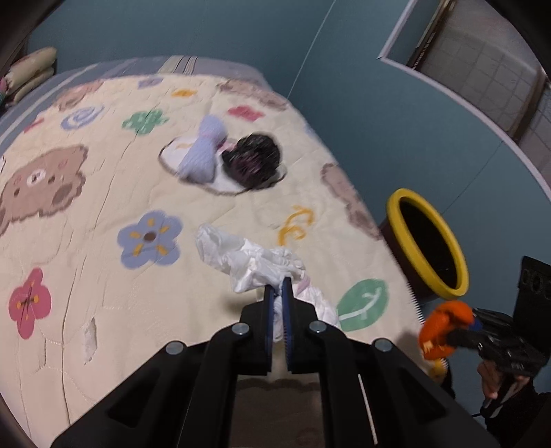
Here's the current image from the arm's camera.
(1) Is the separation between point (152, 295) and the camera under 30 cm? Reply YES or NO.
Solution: YES
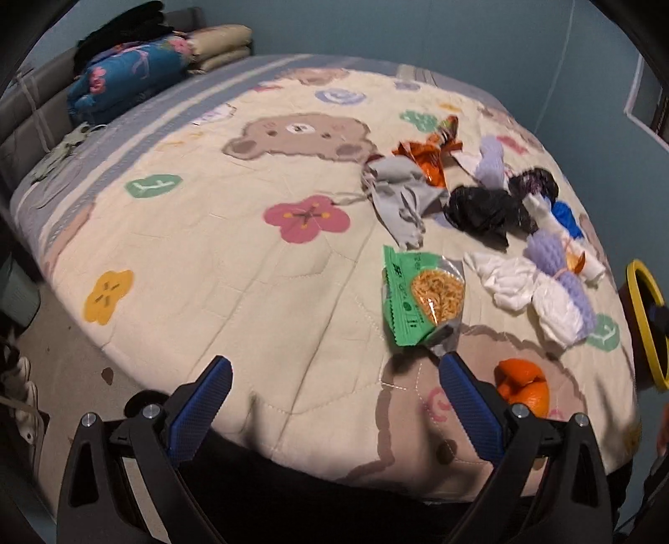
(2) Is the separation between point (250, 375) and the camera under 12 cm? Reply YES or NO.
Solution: NO
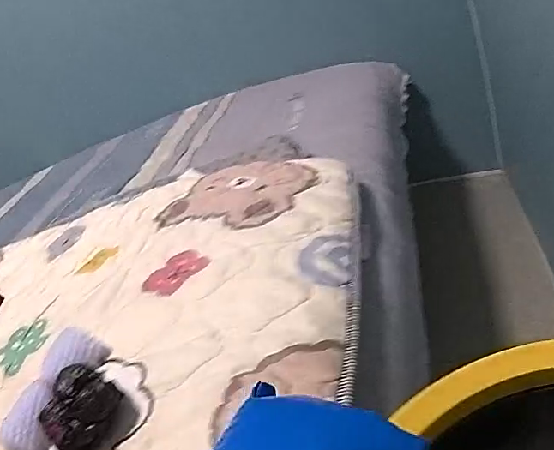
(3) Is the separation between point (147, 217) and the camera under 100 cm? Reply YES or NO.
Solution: YES
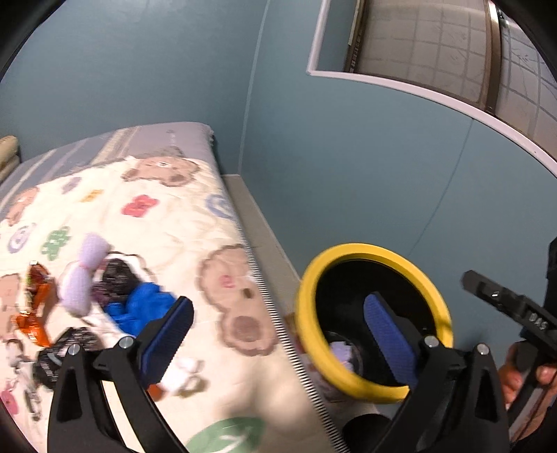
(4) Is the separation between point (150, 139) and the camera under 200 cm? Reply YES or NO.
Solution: YES
